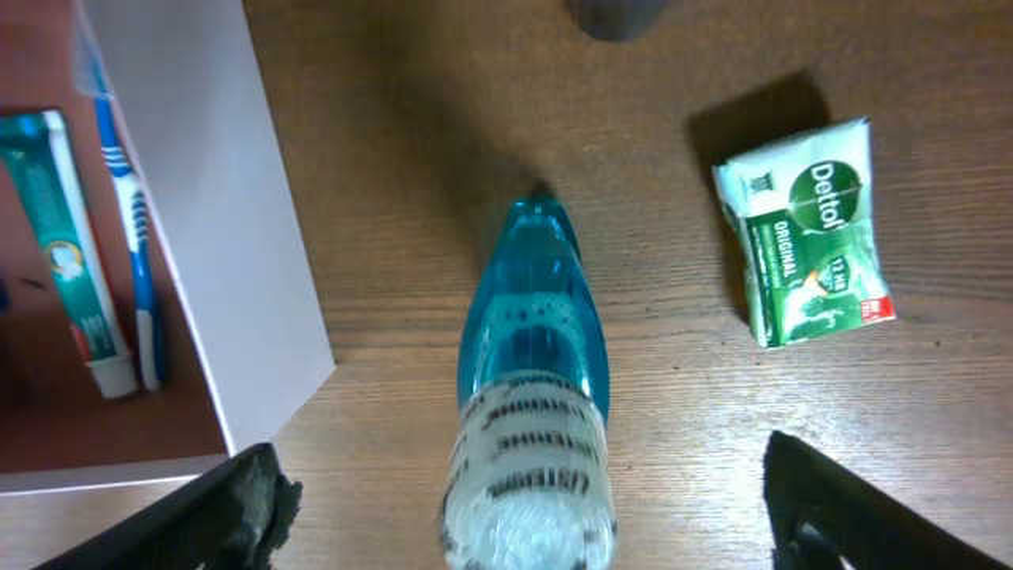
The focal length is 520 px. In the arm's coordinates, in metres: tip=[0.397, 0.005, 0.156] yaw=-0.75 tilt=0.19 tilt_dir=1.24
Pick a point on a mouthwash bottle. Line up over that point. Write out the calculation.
Mouthwash bottle: at (526, 509)
Spot straight below the gripper: (500, 471)
Offset right in the image ≈ 0.005 m
Offset up in the image ≈ 0.001 m
Image right, in the arm's axes = (cos(yaw), sin(yaw)) = (cos(-0.75), sin(-0.75)) = (0.732, -0.682)
Image up, in the arm's axes = (-sin(yaw), cos(yaw)) = (0.682, 0.732)
Move = offset right × image right + offset up × image up = 0.005 × (0.732, -0.682) + 0.001 × (0.682, 0.732) = (0.004, -0.003) m
Goal = tip + move = (0.397, 0.005) + (0.004, -0.003) = (0.401, 0.002) m
Distance to move = √(0.004² + (-0.003)²) = 0.005 m
Lined up to begin with (within 0.02 m)? 0.005 < 0.02, so yes
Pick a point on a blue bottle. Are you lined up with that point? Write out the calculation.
Blue bottle: at (532, 326)
Spot straight below the gripper: (500, 471)
Offset right in the image ≈ 0.005 m
Offset up in the image ≈ 0.018 m
Image right, in the arm's axes = (cos(yaw), sin(yaw)) = (cos(-0.75), sin(-0.75)) = (0.732, -0.682)
Image up, in the arm's axes = (-sin(yaw), cos(yaw)) = (0.682, 0.732)
Move = offset right × image right + offset up × image up = 0.005 × (0.732, -0.682) + 0.018 × (0.682, 0.732) = (0.016, 0.010) m
Goal = tip + move = (0.397, 0.005) + (0.016, 0.010) = (0.413, 0.015) m
Distance to move = √(0.016² + 0.010²) = 0.019 m
Lined up (within 0.02 m)? 0.019 < 0.02, so yes
